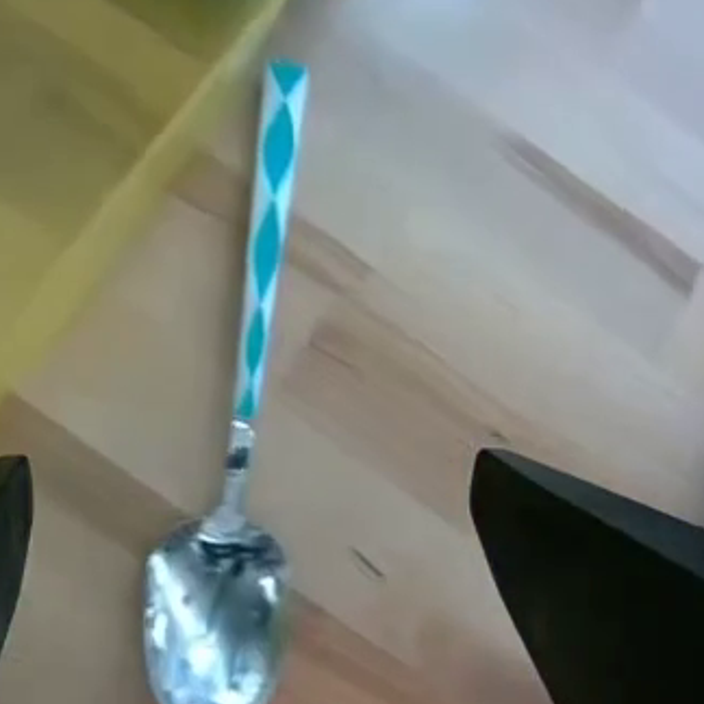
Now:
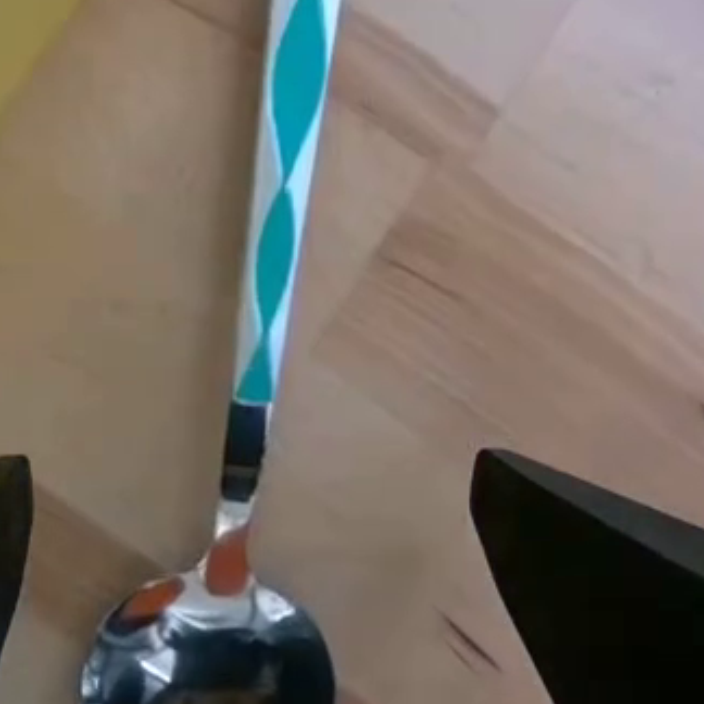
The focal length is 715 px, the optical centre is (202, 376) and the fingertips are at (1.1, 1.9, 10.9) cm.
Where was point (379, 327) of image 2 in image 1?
[308, 381]
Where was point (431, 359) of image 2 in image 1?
[337, 399]
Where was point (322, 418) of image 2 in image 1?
[278, 430]
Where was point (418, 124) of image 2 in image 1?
[330, 275]
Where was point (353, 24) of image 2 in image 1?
[295, 224]
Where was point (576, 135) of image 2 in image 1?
[416, 283]
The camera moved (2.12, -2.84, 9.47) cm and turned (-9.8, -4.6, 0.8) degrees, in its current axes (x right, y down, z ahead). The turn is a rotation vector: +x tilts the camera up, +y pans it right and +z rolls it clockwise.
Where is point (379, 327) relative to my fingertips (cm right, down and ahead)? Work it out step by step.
Match in image 1: (308, 381)
Lens distortion: small
Corrected for the turn = (308, 381) rotated by (9.8, 4.6, -0.8) degrees = (369, 255)
Disparity in y = 255 - 327 = -72 px
Pixels from centre = 255 - 376 = -121 px
Depth = (focal length * move down - pixels from centre * move ahead) / disparity = (715 * (-2.84) - (-121) * 9.47) / (-72) = (-2030.6 - (-1145.87)) / (-72) = -884.73 / (-72) = 12.3 cm
Right of the camera = (x - centre x) * depth / focal length = (379 - 202) * 12.3 / 715 = 3.0 cm
Down from the camera = (y - centre y) * depth / focal length = (327 - 376) * 12.3 / 715 = -0.8 cm
From the fingertips = (right, down, depth) - fingertips = (3.0, -0.8, 12.3) - (1.1, 1.9, 10.9) = (1.9, -2.7, 1.4) cm
Would the fingertips close on that exact spot? no
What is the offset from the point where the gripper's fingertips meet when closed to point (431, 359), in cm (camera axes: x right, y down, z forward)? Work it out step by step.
Match in image 1: (337, 399)
Lens distortion: small
Corrected for the turn = (337, 399) rotated by (9.8, 4.6, -0.8) degrees = (399, 273)
Disparity in y = 273 - 359 = -86 px
Pixels from centre = 273 - 376 = -103 px
Depth = (focal length * move down - pixels from centre * move ahead) / disparity = (715 * (-2.84) - (-103) * 9.47) / (-86) = (-2030.6 - (-975.41)) / (-86) = -1055.19 / (-86) = 12.3 cm
Right of the camera = (x - centre x) * depth / focal length = (431 - 202) * 12.3 / 715 = 3.9 cm
Down from the camera = (y - centre y) * depth / focal length = (359 - 376) * 12.3 / 715 = -0.3 cm
From the fingertips = (right, down, depth) - fingertips = (3.9, -0.3, 12.3) - (1.1, 1.9, 10.9) = (2.8, -2.2, 1.4) cm
Would the fingertips close on that exact spot? no
